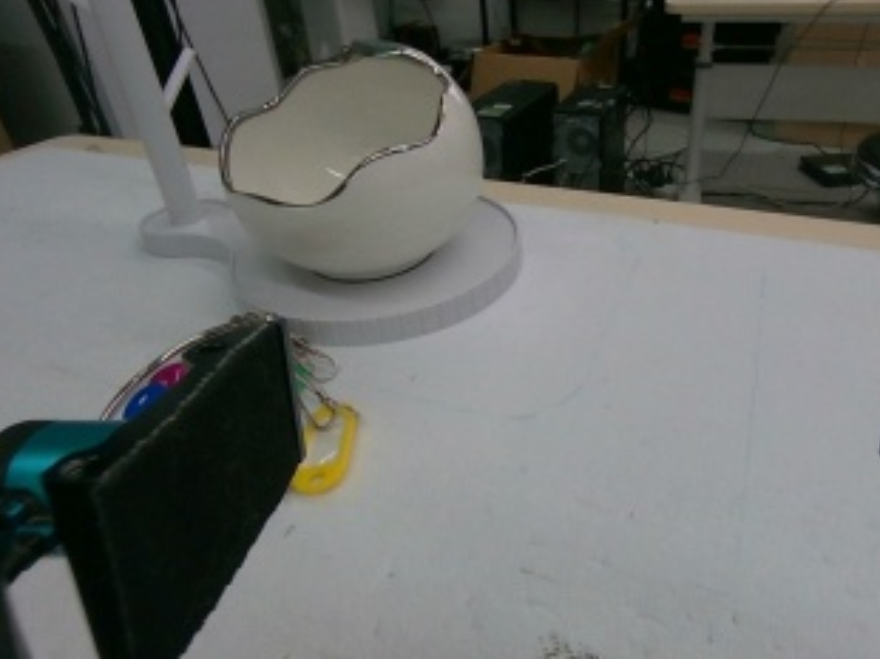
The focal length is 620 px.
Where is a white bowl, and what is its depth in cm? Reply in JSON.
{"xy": [390, 129], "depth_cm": 35.6}
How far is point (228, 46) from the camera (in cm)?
180.9
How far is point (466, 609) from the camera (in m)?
0.190
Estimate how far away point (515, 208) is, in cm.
43.4
